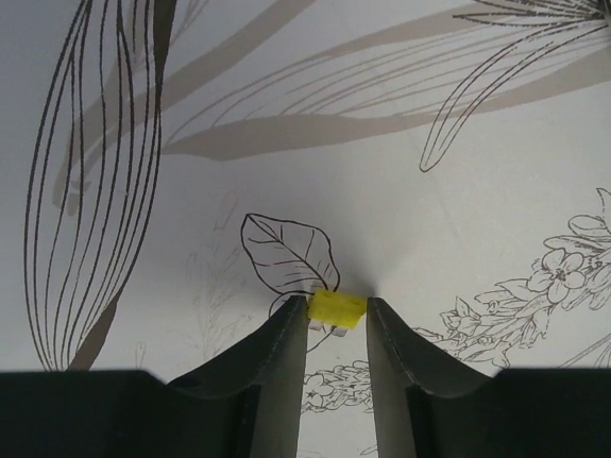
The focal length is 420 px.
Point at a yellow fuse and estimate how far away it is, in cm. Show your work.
Pixel: (334, 308)
Opposite edges: (333, 326), (341, 292)
Size in the image = sqrt((341 - 333)^2 + (326 - 292)^2) = 35 px
True size ≈ 1.3 cm
Depth = focal length * true size / size in the image = 420 * 1.3 / 35 = 15.6 cm
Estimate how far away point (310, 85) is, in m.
0.11
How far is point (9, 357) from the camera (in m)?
0.16
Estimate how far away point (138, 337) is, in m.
0.16
